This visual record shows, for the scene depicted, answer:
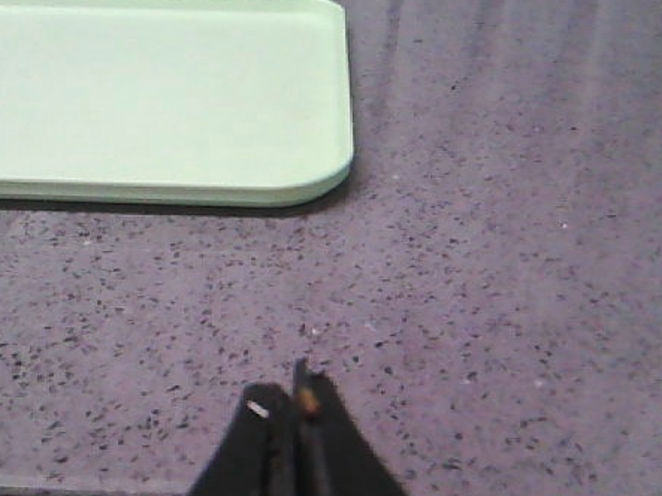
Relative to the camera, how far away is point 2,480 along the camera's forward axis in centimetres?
17.4

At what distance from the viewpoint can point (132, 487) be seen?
0.174 m

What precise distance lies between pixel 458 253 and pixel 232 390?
0.102 metres

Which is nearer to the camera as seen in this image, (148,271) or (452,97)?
(148,271)

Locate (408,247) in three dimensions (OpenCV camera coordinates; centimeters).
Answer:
(2.8, 0.0, 26.6)

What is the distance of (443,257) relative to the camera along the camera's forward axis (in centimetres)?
26.1

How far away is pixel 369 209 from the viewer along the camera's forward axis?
287mm

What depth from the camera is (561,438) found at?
195 mm

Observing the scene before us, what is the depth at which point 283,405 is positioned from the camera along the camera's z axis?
4.05 inches

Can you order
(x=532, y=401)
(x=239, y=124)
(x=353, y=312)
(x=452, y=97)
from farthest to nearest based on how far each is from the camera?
(x=452, y=97) > (x=239, y=124) > (x=353, y=312) > (x=532, y=401)

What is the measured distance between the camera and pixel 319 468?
0.086 m

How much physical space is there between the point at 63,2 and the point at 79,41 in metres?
0.069

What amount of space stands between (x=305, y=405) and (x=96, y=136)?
25.8 centimetres

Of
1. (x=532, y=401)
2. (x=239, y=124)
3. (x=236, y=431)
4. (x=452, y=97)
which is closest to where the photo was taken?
(x=236, y=431)

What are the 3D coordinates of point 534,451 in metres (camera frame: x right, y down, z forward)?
(0.050, 0.051, 0.190)

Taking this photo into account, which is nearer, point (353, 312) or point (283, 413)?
point (283, 413)

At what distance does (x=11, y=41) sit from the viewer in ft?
1.403

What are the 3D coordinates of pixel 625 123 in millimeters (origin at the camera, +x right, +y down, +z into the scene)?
(139, -59, 363)

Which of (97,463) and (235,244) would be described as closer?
(97,463)

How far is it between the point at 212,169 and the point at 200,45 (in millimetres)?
160

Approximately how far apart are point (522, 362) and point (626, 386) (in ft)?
0.091

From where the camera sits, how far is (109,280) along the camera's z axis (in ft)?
0.793

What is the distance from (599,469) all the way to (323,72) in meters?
0.276
